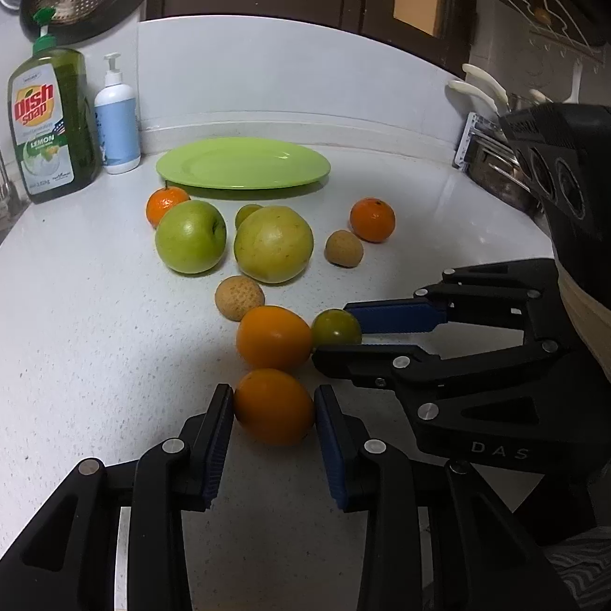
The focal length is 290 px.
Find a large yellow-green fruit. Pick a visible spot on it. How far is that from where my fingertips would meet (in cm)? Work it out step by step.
Where the fingertips would meet: at (272, 394), depth ≈ 13.1 cm
Large yellow-green fruit: at (272, 240), depth ≈ 16.6 cm
Ahead = object depth − fingertip depth = 16.6 − 13.1 = 3.5 cm
Right of the fingertips ≈ 0.0 cm
Down from the fingertips ≈ -8.1 cm
Total distance = √(ahead² + right² + down²) = √(3.5² + 0.0² + (-8.1)²) = 8.8 cm
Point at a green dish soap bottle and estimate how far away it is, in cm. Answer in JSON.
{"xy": [53, 168], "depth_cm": 25.9}
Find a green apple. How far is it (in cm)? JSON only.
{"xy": [191, 232], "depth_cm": 16.6}
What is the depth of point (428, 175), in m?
0.454
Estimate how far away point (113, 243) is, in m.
0.220
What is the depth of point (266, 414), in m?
0.106
